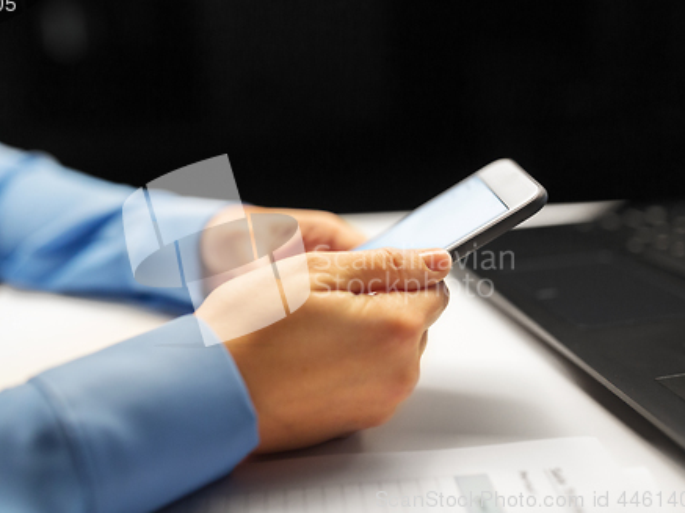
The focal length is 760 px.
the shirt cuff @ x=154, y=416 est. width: 64 millimeters
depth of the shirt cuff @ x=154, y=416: 260 millimeters
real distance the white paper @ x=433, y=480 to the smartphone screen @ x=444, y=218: 129 millimeters
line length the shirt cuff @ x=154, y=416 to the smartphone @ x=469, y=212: 166 millimeters
